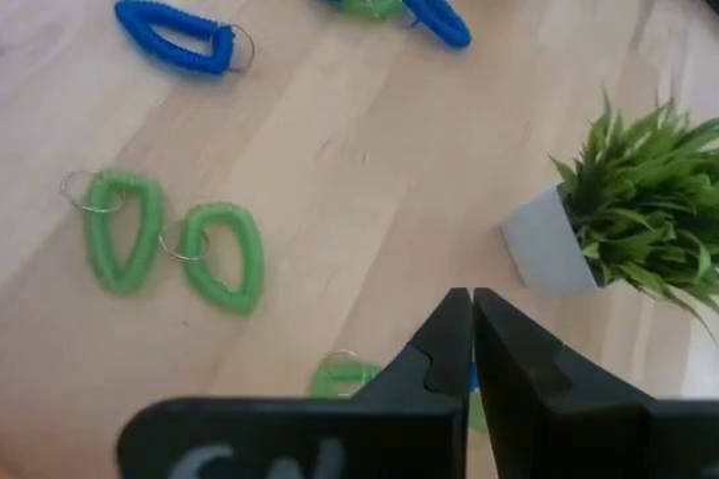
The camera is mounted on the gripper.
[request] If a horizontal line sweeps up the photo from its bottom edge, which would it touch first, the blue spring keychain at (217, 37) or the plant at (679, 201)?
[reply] the plant
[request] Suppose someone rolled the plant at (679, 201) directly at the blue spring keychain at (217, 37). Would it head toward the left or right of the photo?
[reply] left
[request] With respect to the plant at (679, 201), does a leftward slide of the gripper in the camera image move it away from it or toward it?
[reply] away from it
